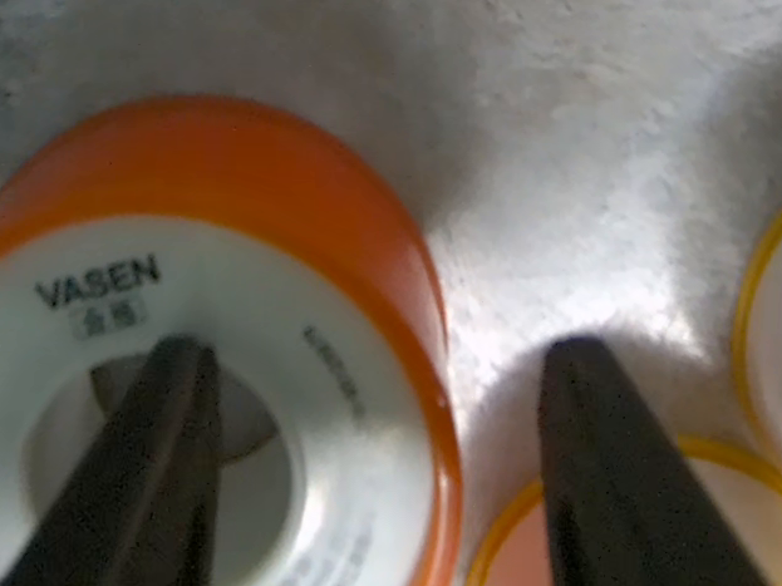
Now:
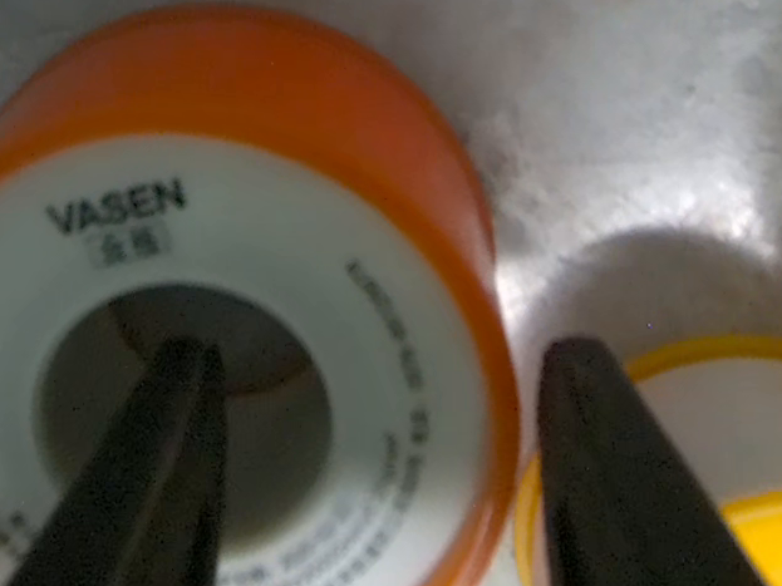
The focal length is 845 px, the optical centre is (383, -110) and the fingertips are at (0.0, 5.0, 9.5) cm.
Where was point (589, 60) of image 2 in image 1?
[513, 183]
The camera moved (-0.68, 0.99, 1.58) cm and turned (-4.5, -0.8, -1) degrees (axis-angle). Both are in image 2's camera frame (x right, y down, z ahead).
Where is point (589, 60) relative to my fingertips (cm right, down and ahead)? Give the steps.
Same point in image 1: (513, 183)
Lens distortion: small
Without the rotation = (513, 183) rotated by (4.5, 0.8, 1) degrees = (517, 113)
Shift in x = 517 - 589 = -72 px
Pixels from centre = 517 - 383 = 134 px
Depth = (focal length * move right - pixels from centre * move ahead) / shift = (845 * (-0.68) - 134 * 1.58) / (-72) = (-574.6 - 211.72) / (-72) = -786.32 / (-72) = 10.9 cm
Right of the camera = (x - centre x) * depth / focal length = (589 - 383) * 10.9 / 845 = 2.7 cm
Down from the camera = (y - centre y) * depth / focal length = (60 - (-110)) * 10.9 / 845 = 2.2 cm
Offset = (right, down, depth) - fingertips = (2.7, 2.2, 10.9) - (0.0, 5.0, 9.5) = (2.7, -2.8, 1.4) cm
Between the fingers? no
